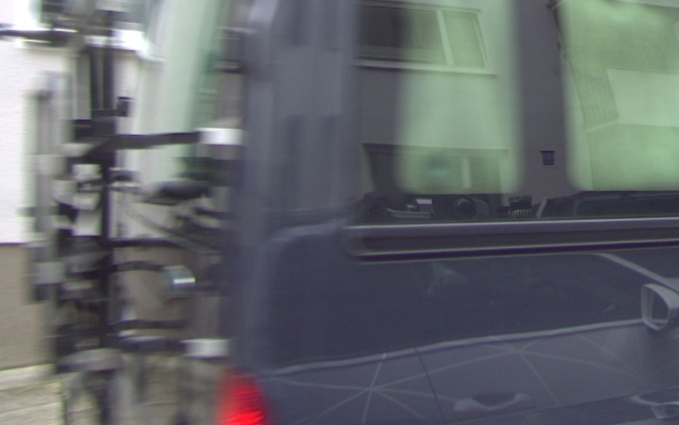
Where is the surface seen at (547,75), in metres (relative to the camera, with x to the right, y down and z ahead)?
(0.44, -0.28, 1.54)

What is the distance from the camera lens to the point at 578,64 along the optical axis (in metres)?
1.41

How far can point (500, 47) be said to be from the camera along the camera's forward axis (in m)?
1.34

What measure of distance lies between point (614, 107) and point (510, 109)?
0.23 m

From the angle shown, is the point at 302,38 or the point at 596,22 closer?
the point at 302,38

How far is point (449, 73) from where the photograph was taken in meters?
1.30

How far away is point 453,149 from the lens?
50.4 inches

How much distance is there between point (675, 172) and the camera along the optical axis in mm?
1456

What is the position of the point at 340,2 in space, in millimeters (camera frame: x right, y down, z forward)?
(1, -324, 1208)

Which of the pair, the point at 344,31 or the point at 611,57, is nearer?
the point at 344,31

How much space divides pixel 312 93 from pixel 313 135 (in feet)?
0.23

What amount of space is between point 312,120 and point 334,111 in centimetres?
4

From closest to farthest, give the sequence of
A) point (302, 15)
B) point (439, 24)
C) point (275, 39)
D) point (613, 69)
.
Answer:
point (275, 39), point (302, 15), point (439, 24), point (613, 69)

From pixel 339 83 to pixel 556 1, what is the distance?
0.43m

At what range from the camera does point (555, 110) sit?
1.35 m

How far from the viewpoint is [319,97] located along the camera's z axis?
1.17m

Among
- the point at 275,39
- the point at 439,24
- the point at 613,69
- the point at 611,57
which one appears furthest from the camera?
the point at 613,69

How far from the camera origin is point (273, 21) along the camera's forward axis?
1080 millimetres

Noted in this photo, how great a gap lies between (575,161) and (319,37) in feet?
1.77

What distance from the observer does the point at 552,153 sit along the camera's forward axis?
1415 millimetres

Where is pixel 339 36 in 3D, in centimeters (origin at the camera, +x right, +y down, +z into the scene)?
(0, -27, 122)

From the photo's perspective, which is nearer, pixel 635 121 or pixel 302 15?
pixel 302 15

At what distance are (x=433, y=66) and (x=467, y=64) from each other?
0.10 meters
